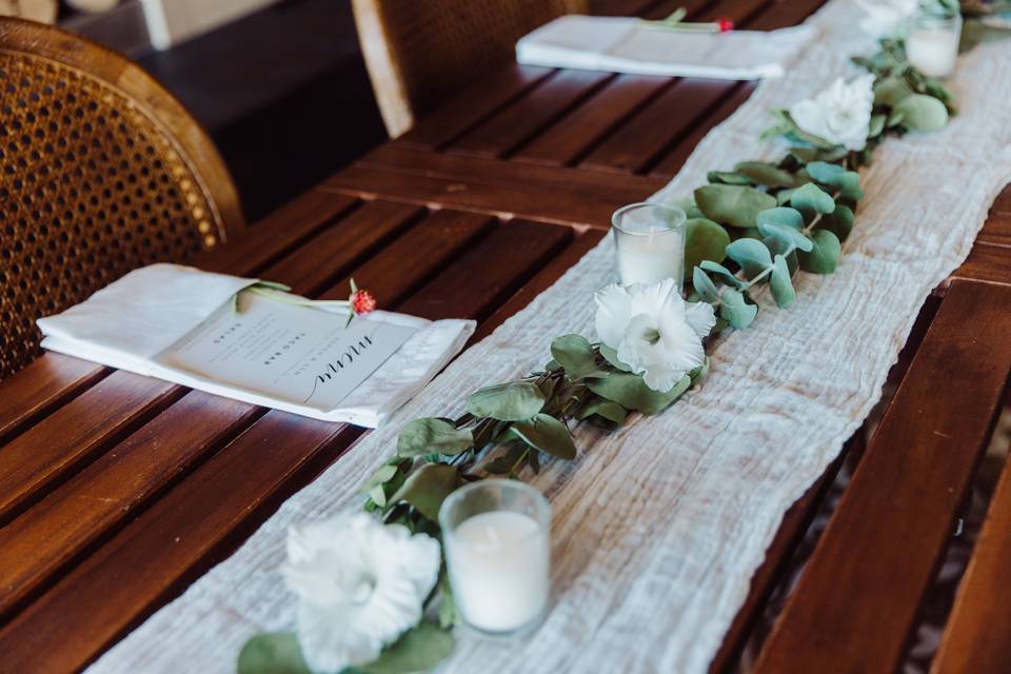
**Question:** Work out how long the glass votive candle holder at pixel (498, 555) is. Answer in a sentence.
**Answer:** The longest measurement of the glass votive candle holder at pixel (498, 555) is around 77 mm.

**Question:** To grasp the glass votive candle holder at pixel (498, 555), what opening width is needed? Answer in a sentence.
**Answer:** To grasp the glass votive candle holder at pixel (498, 555), the gripper must open about 51 mm.

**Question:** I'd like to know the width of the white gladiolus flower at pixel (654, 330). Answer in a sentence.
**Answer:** The width of the white gladiolus flower at pixel (654, 330) is 72 mm.

